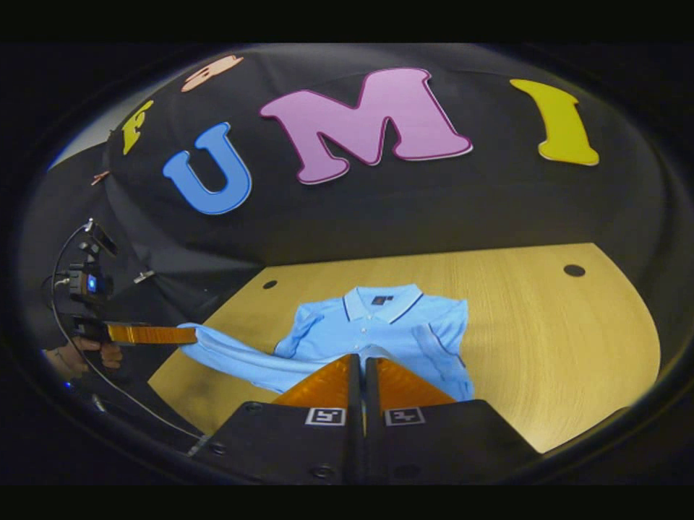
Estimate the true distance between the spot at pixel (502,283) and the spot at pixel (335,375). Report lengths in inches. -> 18 inches
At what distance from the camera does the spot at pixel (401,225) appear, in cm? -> 53 centimetres
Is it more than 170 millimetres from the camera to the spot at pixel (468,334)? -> yes
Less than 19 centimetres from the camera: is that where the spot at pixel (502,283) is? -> no
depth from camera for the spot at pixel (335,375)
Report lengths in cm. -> 11 centimetres
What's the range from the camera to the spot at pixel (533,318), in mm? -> 276 millimetres
